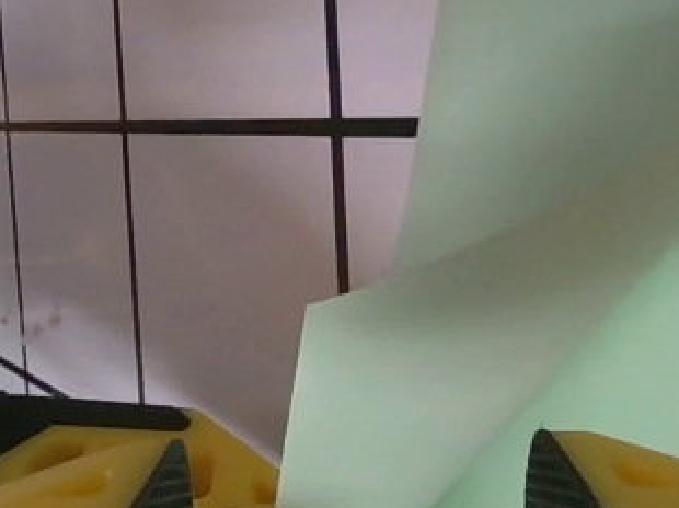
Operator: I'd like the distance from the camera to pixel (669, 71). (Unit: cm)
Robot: 12.6
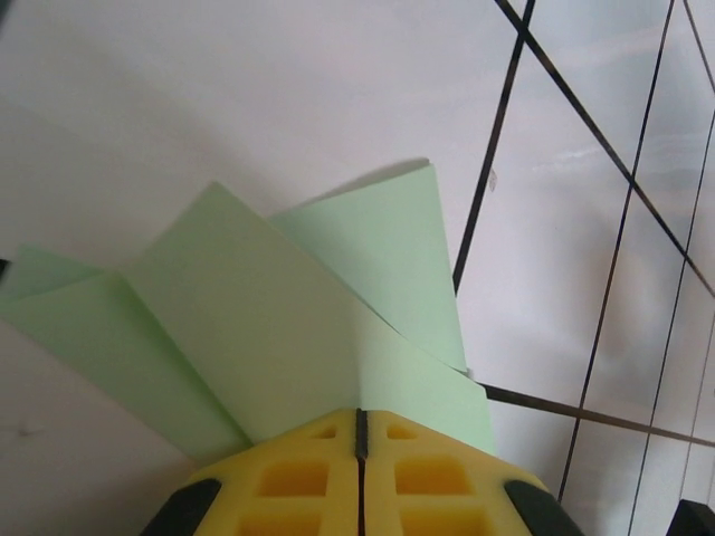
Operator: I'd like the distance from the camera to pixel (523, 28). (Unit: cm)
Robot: 12.4
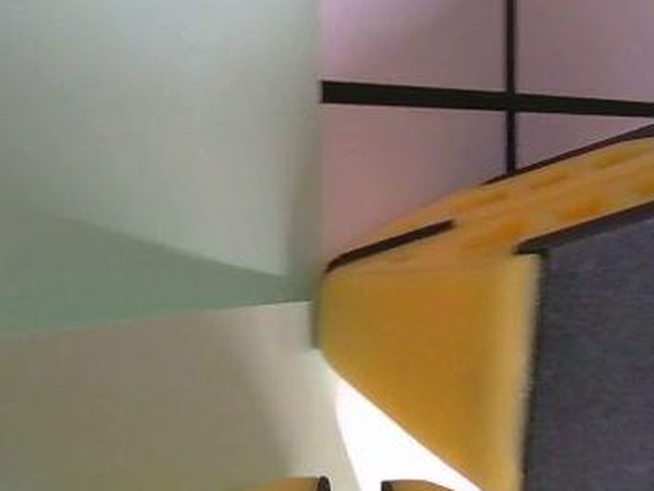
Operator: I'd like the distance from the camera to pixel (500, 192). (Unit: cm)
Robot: 13.1
